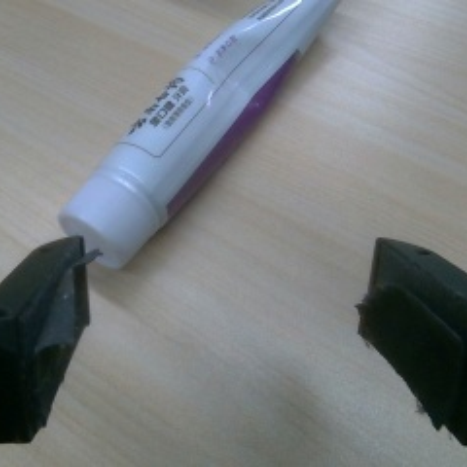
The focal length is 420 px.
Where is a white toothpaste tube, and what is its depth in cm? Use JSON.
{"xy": [187, 131], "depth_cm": 14.5}
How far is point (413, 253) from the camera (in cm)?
8.3
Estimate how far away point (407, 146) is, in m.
0.179
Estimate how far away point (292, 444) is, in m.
0.121
